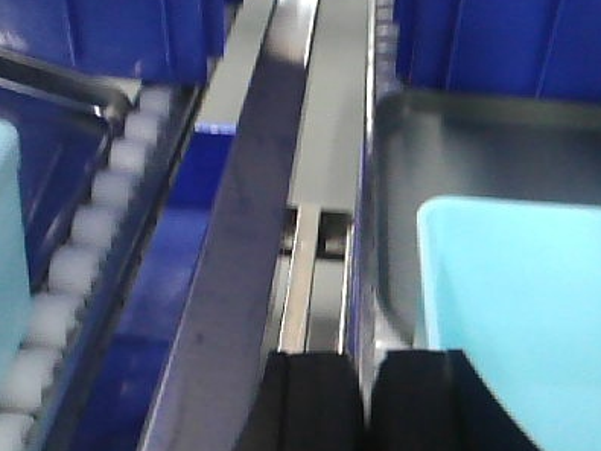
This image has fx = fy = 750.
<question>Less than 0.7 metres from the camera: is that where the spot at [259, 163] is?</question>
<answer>yep</answer>
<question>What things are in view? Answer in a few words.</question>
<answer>Light blue bins, white rollers, metal rails, blue panels, black gripper</answer>
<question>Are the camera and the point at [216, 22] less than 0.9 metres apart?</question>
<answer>yep</answer>
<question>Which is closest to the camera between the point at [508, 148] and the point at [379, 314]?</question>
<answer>the point at [379, 314]</answer>
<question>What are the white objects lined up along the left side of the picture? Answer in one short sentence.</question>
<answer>They are a row of small white rollers.</answer>
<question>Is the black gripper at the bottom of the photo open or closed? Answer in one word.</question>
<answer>Closed</answer>
